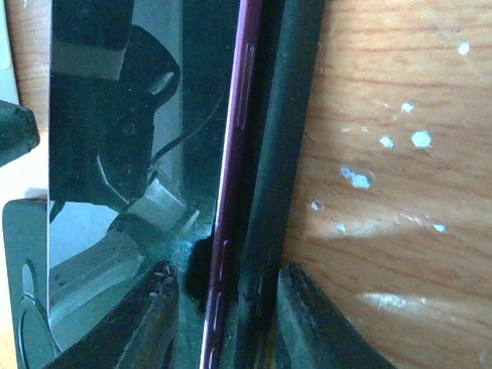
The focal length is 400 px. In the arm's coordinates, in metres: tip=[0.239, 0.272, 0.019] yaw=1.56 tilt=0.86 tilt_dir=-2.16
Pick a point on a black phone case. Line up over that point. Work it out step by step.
Black phone case: at (294, 54)
Spot straight below the gripper: (229, 277)
Gap right in the image: about 0.018 m
Gap up in the image: about 0.051 m
Image right, in the arm's axes = (cos(yaw), sin(yaw)) = (cos(1.56), sin(1.56)) = (0.011, 1.000)
Image up, in the arm's axes = (-sin(yaw), cos(yaw)) = (-1.000, 0.011)
Move = gap right * image right + gap up * image up = 0.018 * (0.011, 1.000) + 0.051 * (-1.000, 0.011) = (-0.051, 0.019) m
New position = tip + move = (0.239, 0.272) + (-0.051, 0.019) = (0.188, 0.291) m
Distance to move = sqrt((-0.051)^2 + 0.019^2) = 0.054 m
Lined up already (within 0.02 m)? 0.054 >= 0.02, so no
